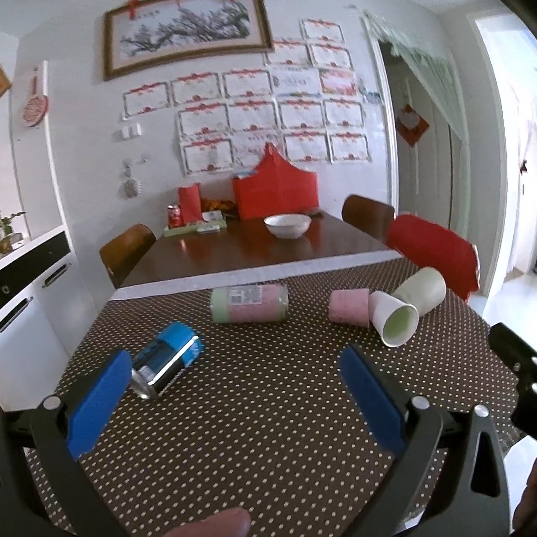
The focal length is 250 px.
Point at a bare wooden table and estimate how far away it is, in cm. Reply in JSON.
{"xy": [253, 252], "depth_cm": 81.3}
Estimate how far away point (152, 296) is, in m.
0.625
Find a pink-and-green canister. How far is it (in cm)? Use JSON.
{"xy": [249, 304], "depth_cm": 43.7}
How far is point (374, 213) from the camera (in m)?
1.006
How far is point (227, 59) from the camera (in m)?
1.045
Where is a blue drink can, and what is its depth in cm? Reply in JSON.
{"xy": [167, 364], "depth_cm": 32.5}
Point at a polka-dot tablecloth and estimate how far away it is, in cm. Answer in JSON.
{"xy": [253, 434], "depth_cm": 26.3}
